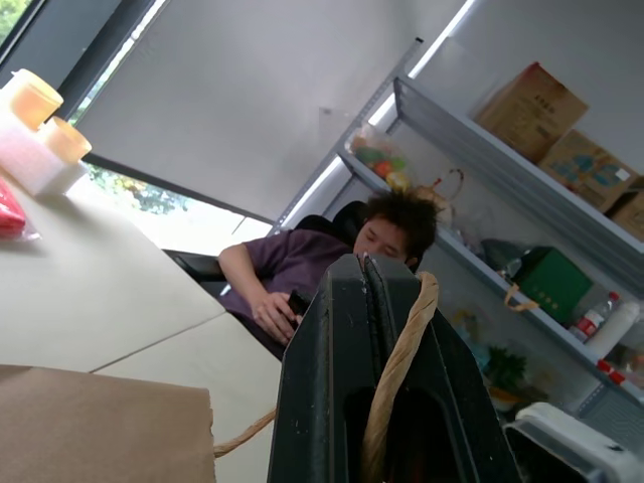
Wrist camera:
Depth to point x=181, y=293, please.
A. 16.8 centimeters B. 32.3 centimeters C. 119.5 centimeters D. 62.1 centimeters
D. 62.1 centimeters
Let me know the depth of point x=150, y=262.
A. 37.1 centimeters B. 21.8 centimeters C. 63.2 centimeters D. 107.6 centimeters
C. 63.2 centimeters
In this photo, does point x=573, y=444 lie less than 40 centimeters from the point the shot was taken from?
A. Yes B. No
A. Yes
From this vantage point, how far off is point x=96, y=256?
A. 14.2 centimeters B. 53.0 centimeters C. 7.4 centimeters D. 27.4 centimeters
B. 53.0 centimeters
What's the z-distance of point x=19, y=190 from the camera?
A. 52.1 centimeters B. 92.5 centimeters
A. 52.1 centimeters
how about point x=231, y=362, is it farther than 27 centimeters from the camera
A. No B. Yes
B. Yes
